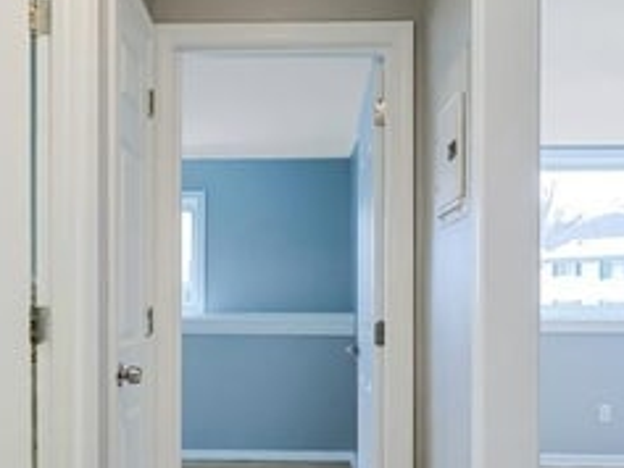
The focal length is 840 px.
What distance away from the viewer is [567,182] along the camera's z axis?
6.10 meters

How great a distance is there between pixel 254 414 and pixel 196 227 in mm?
1437

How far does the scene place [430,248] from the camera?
2782mm

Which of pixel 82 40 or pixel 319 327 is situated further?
pixel 319 327

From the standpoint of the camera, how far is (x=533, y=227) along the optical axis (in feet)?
6.77

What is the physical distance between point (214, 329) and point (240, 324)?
194mm

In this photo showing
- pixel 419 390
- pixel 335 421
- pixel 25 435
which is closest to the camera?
pixel 25 435

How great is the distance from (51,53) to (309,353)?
435 centimetres

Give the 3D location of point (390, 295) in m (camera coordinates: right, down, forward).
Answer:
(0.26, 0.22, 2.92)

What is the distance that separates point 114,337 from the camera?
216 centimetres

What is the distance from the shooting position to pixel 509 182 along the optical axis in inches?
81.4

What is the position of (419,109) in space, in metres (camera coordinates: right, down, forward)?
(0.36, -0.42, 2.94)

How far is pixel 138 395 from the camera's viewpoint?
2.58m

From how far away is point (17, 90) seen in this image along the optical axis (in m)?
1.87

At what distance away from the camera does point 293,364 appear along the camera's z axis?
19.7ft

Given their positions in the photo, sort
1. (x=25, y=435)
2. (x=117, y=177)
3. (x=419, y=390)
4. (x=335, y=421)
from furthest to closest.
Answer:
1. (x=335, y=421)
2. (x=419, y=390)
3. (x=117, y=177)
4. (x=25, y=435)

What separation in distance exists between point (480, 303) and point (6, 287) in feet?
3.64

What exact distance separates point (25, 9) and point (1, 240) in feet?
1.72

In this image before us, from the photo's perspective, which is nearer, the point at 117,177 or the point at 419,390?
the point at 117,177

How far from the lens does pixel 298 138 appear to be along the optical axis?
18.3 ft

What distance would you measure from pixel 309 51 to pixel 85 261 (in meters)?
1.38

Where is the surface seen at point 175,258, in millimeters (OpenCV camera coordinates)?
(-480, 90, 2884)

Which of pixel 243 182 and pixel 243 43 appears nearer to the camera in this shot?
pixel 243 43
